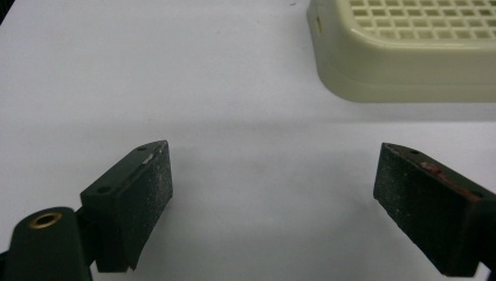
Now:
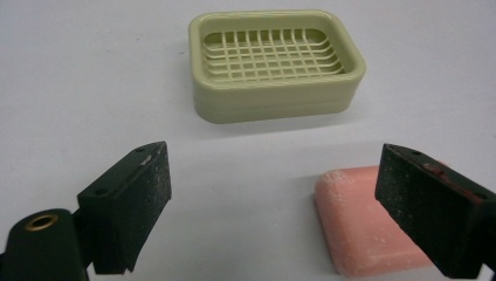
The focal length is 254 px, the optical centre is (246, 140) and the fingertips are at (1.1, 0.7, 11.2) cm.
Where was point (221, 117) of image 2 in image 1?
[364, 93]
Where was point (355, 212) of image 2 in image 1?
out of view
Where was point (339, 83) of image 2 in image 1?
out of view
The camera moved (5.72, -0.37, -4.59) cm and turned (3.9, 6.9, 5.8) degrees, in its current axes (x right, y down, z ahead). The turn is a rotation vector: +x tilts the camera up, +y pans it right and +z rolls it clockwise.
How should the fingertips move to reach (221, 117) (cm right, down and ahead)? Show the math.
Match in image 1: (364, 93)
Lens distortion: small
With the camera's turn undone = (364, 93) rotated by (-3.9, -6.9, -5.8) degrees = (323, 103)
Disparity in x = 323 - 221 = 102 px
Pixels from centre = 323 - 246 = 77 px
Depth = (focal length × move right - pixels from centre × move ahead) / disparity = (254 × 5.72 - 77 × (-4.59)) / 102 = (1452.88 - (-353.43)) / 102 = 1806.31 / 102 = 17.7 cm
Right of the camera = (x - centre x) × depth / focal length = (221 - 246) × 17.7 / 254 = -1.7 cm
Down from the camera = (y - centre y) × depth / focal length = (117 - 140) × 17.7 / 254 = -1.6 cm
Offset = (right, down, depth) - fingertips = (-1.7, -1.6, 17.7) - (1.1, 0.7, 11.2) = (-2.8, -2.3, 6.5) cm
If I closed now, would that point be between the fingertips? no
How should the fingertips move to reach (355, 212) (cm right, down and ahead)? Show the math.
Match in image 1: out of view, so can't triangulate
Estimated depth ≈ 12.6 cm
Right of the camera = (x - centre x) × depth / focal length = (355 - 246) × 12.6 / 254 = 5.4 cm
Down from the camera = (y - centre y) × depth / focal length = (212 - 140) × 12.6 / 254 = 3.6 cm
Offset = (right, down, depth) - fingertips = (5.4, 3.6, 12.6) - (1.1, 0.7, 11.2) = (4.3, 2.9, 1.4) cm
If I closed now, would that point be between the fingertips? no
